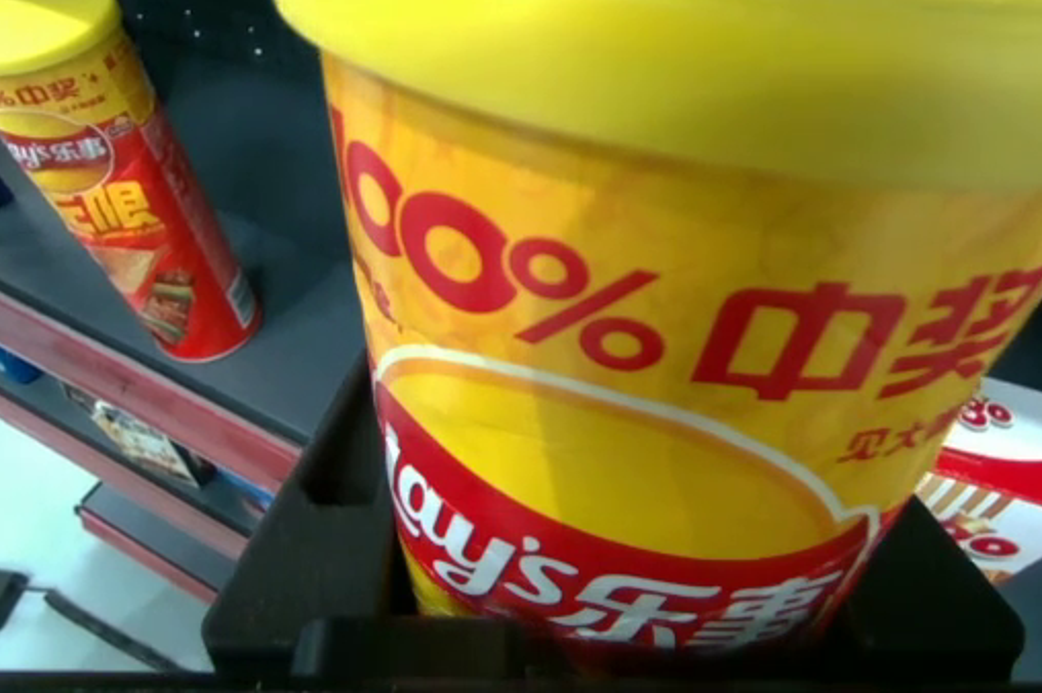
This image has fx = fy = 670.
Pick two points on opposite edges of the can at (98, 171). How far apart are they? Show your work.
Real span ≈ 6.8 cm
Edges: (53, 206), (167, 119)
Apparent span = √((167 - 53)² + (206 - 119)²) = 143 px
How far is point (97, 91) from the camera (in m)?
0.280
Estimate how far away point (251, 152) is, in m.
0.584
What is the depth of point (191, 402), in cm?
42.1
